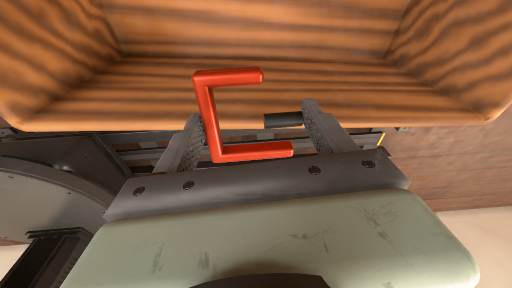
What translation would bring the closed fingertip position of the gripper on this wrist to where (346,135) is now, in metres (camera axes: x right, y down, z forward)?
(0.056, 0.020, -0.056)

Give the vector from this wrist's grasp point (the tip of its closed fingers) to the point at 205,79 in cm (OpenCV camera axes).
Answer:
(-3.2, -2.0, -3.4)

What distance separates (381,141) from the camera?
2.361 feet

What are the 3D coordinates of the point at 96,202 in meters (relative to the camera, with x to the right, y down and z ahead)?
(-0.410, 0.150, 0.469)

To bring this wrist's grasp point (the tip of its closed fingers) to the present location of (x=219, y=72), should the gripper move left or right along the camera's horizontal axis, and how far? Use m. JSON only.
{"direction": "left", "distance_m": 0.023}

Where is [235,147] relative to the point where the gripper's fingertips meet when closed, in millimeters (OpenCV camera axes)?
(-17, 28, 14)

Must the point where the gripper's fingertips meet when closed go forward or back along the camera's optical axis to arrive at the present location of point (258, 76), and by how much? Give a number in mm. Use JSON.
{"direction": "back", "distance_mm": 32}

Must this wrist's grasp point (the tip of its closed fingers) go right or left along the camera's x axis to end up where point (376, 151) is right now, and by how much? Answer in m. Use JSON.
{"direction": "right", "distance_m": 0.053}

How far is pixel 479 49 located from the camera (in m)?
0.288

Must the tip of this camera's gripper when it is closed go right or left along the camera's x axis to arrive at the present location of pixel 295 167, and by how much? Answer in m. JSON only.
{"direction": "right", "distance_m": 0.019}

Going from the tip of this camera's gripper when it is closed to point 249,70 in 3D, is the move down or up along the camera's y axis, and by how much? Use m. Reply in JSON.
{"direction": "up", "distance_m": 0.027}

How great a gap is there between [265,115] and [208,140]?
0.054m

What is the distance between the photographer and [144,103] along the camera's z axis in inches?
11.14

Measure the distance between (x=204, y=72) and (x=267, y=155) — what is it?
0.089m

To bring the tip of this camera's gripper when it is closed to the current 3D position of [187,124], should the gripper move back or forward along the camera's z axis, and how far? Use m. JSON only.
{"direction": "back", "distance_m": 0.020}

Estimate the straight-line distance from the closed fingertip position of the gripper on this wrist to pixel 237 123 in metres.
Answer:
0.099

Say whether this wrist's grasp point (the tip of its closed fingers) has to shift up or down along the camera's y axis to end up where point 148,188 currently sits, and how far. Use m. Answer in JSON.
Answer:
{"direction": "down", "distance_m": 0.043}

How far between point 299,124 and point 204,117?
8.0 centimetres

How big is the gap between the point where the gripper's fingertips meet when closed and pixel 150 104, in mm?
202

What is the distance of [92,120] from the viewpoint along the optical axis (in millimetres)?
246
